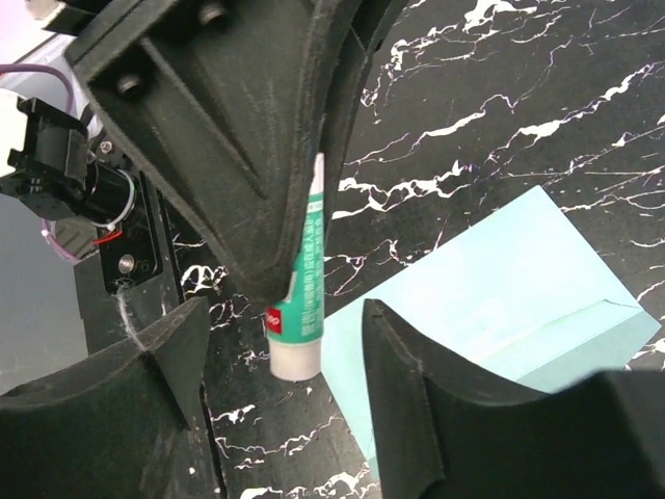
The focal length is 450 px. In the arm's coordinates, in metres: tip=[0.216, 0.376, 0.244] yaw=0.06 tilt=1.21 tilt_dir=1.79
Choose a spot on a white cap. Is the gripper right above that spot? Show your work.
White cap: at (294, 359)
Spot straight below the gripper: (282, 307)
Error right in the image ~ 0.003 m
Error up in the image ~ -0.016 m
Image right, in the arm's axes = (cos(yaw), sin(yaw)) = (cos(0.06), sin(0.06)) = (0.998, 0.060)
Image up, in the arm's axes = (-sin(yaw), cos(yaw)) = (-0.060, 0.998)
Move = error right * image right + error up * image up = 0.003 * (0.998, 0.060) + (-0.016) * (-0.060, 0.998) = (0.004, -0.016) m
New position = tip + move = (0.216, 0.376) + (0.004, -0.016) = (0.220, 0.360) m
Distance to move = sqrt(0.004**2 + (-0.016)**2) = 0.016 m
Lined up (within 0.02 m)? 0.016 < 0.02, so yes
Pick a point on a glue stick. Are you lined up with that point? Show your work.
Glue stick: at (294, 317)
Spot straight below the gripper: (282, 307)
Error right in the image ~ 0.007 m
Error up in the image ~ -0.004 m
Image right, in the arm's axes = (cos(yaw), sin(yaw)) = (cos(0.06), sin(0.06)) = (0.998, 0.060)
Image up, in the arm's axes = (-sin(yaw), cos(yaw)) = (-0.060, 0.998)
Move = error right * image right + error up * image up = 0.007 * (0.998, 0.060) + (-0.004) * (-0.060, 0.998) = (0.007, -0.004) m
New position = tip + move = (0.216, 0.376) + (0.007, -0.004) = (0.223, 0.372) m
Distance to move = sqrt(0.007**2 + (-0.004)**2) = 0.008 m
Lined up (within 0.02 m)? 0.008 < 0.02, so yes
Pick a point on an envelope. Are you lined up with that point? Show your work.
Envelope: at (511, 295)
Spot straight below the gripper: (282, 307)
Error right in the image ~ 0.083 m
Error up in the image ~ 0.040 m
Image right, in the arm's axes = (cos(yaw), sin(yaw)) = (cos(0.06), sin(0.06)) = (0.998, 0.060)
Image up, in the arm's axes = (-sin(yaw), cos(yaw)) = (-0.060, 0.998)
Move = error right * image right + error up * image up = 0.083 * (0.998, 0.060) + 0.040 * (-0.060, 0.998) = (0.080, 0.045) m
New position = tip + move = (0.216, 0.376) + (0.080, 0.045) = (0.296, 0.421) m
Distance to move = sqrt(0.080**2 + 0.045**2) = 0.092 m
Lined up (within 0.02 m)? 0.092 >= 0.02, so no
